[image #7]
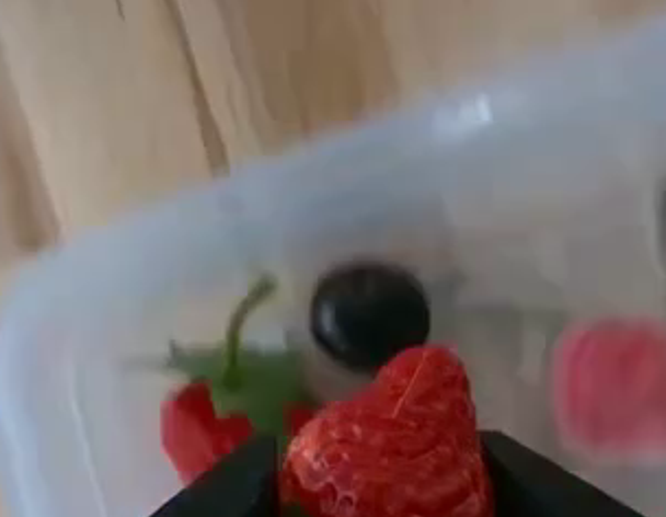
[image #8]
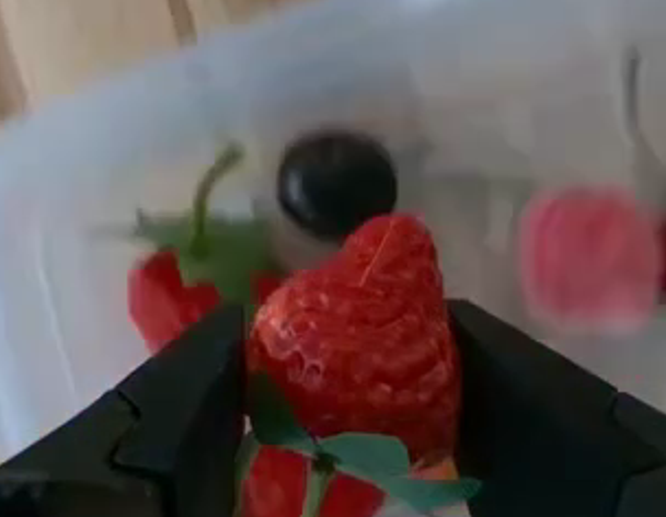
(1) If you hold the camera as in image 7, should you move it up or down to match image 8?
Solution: down
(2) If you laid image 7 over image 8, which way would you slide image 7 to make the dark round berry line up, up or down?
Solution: up
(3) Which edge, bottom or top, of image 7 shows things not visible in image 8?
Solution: top
